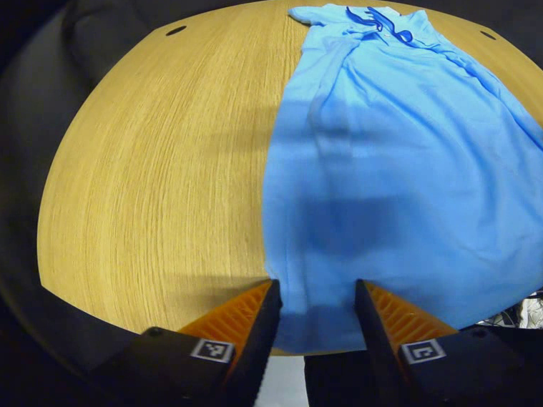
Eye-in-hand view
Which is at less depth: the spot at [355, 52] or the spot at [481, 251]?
spot at [481, 251]
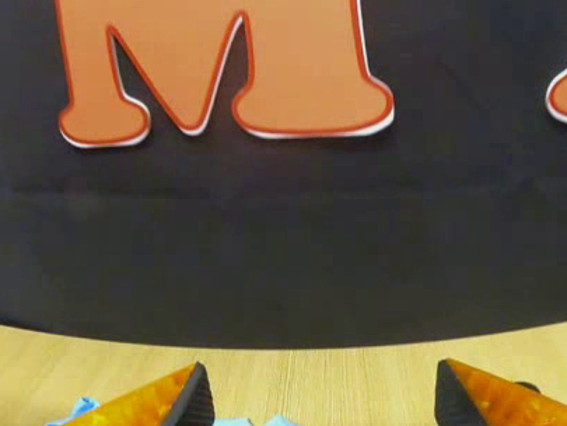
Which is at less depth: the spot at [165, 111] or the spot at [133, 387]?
spot at [165, 111]
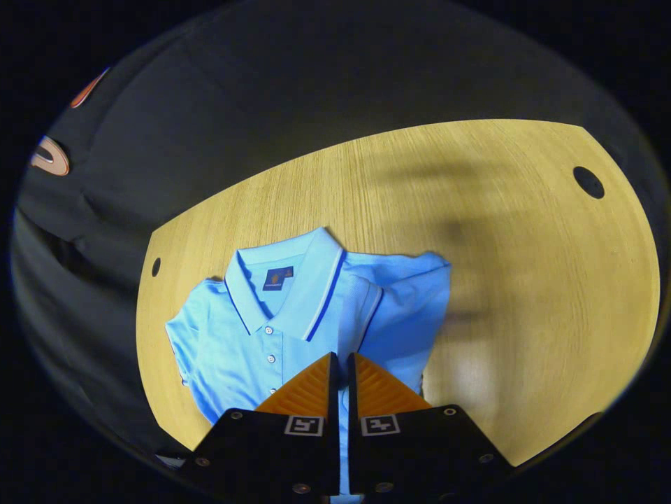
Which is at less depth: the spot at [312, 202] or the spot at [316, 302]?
spot at [316, 302]
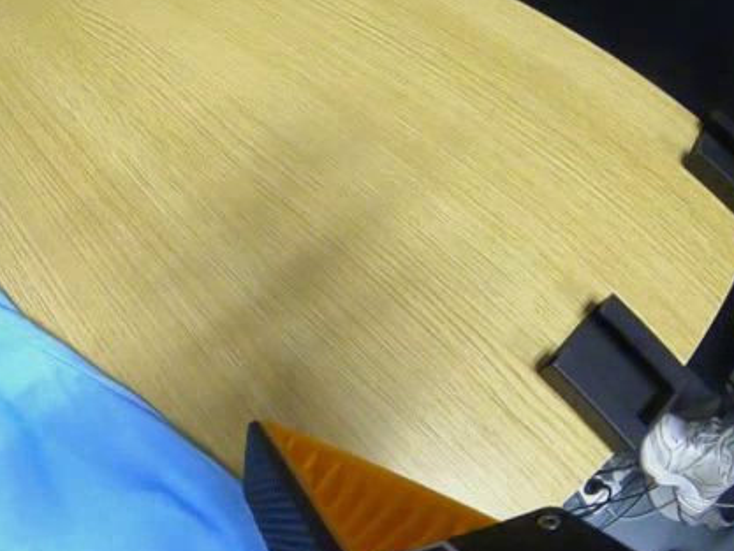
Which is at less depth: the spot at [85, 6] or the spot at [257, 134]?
spot at [257, 134]
